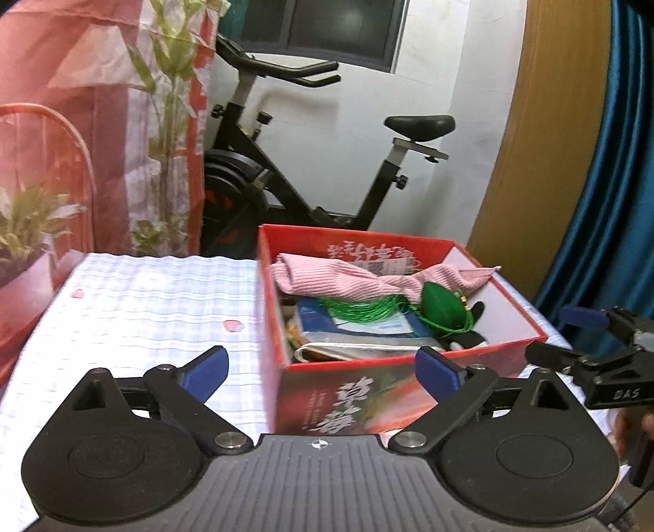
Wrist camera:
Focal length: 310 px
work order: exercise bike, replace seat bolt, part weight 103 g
(1) quick q: the surface at (330, 406) under 49 cm from the cam? True or false?
Solution: True.
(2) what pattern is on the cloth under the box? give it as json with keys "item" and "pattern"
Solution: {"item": "cloth", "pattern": "thin grid lines with a few small pink hearts"}
(3) What is the distance between the camera and the tabletop seen at (135, 311)? [cm] Leave out the unit.
Solution: 37.2
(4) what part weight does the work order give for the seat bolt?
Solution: the work order gives a part weight of 103 g.
(5) Next, the distance between the tabletop seen at (135, 311) and the surface at (267, 30). [cm] Leave out the unit.
Solution: 137.4
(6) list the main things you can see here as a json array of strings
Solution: ["exercise bike", "red box", "pink striped cloth", "green cord", "checked cloth", "curtain", "window", "black gripper"]
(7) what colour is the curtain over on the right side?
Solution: the curtain on the right is teal blue.
(8) Depth estimate for the surface at (470, 140), please. [cm] Leave out the unit.
Solution: 93.1
